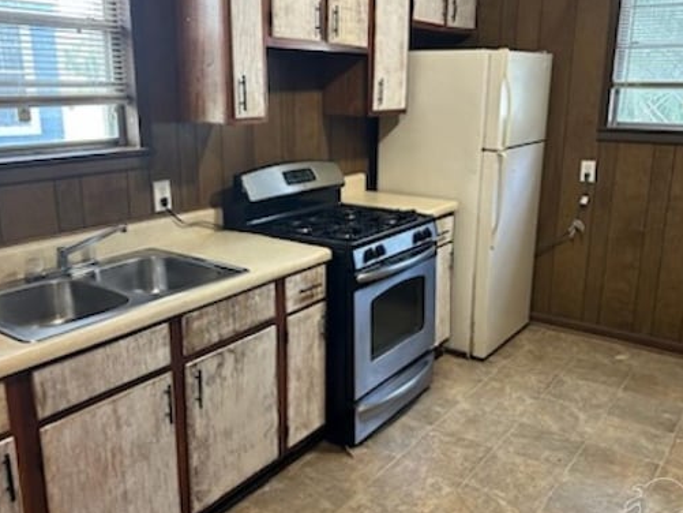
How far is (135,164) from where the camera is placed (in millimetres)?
2430

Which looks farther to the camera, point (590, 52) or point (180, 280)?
point (590, 52)

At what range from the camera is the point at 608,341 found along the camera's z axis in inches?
151

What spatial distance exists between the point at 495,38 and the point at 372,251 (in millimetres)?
2036

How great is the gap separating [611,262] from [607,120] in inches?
32.4

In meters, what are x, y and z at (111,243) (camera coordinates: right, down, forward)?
(-0.85, -0.05, 2.37)

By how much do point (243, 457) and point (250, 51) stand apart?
149 cm

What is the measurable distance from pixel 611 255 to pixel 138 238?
2.69 m

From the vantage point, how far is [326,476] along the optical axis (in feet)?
8.23

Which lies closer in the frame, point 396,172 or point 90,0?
point 90,0

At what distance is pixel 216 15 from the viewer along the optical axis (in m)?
2.29

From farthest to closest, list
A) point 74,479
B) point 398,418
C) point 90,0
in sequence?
point 398,418 > point 90,0 > point 74,479

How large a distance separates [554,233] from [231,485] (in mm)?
2552

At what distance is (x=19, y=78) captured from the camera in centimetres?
211

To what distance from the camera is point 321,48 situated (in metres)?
2.76

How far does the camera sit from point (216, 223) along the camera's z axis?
281cm

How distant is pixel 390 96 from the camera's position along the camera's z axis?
3.25 m

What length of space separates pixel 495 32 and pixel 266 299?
2.54 m

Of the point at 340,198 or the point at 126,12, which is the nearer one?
the point at 126,12

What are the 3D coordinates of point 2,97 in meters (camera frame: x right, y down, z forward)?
(-1.09, -0.51, 2.06)

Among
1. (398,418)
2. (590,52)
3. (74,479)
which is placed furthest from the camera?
(590,52)

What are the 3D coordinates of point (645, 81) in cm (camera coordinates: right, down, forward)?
(167, -97, 351)

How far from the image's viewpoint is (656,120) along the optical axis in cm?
351
